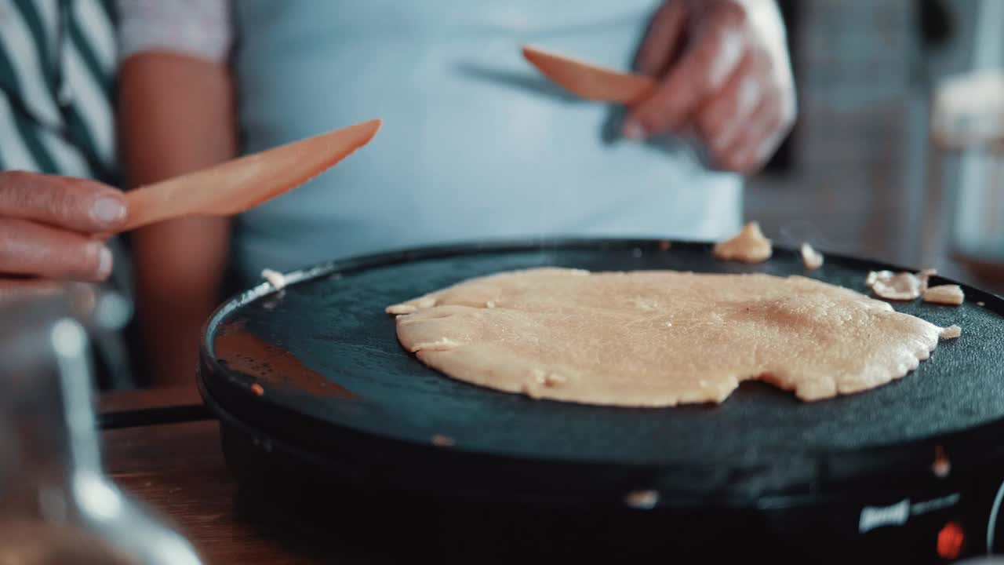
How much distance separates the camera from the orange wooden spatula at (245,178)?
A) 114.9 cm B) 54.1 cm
B) 54.1 cm
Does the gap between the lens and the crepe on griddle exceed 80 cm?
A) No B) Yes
A) No
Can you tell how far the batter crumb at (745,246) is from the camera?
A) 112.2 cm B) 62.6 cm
B) 62.6 cm
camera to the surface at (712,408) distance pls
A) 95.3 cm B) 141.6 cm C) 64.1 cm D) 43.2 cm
D) 43.2 cm
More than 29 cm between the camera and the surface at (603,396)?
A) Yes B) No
A) Yes
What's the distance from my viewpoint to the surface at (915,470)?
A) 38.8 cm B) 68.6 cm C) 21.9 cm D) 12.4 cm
A) 38.8 cm
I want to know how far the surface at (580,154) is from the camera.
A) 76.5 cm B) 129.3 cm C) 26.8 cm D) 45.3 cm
A) 76.5 cm
